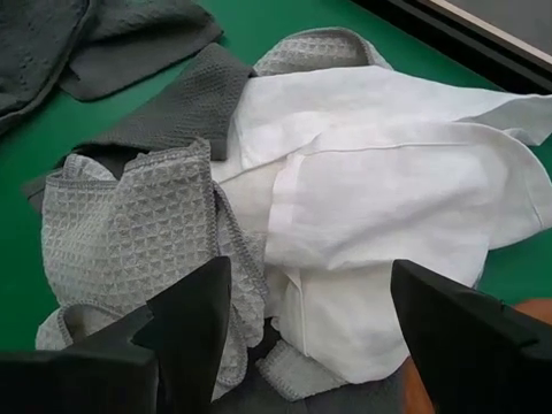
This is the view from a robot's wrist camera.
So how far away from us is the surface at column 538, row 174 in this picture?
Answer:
19.3 cm
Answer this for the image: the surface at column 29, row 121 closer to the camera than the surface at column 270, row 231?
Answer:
nope
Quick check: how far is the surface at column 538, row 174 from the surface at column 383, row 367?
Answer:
13.0 cm
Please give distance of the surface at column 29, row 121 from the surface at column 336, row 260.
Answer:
31.4 cm
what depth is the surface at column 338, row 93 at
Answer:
23.1 cm
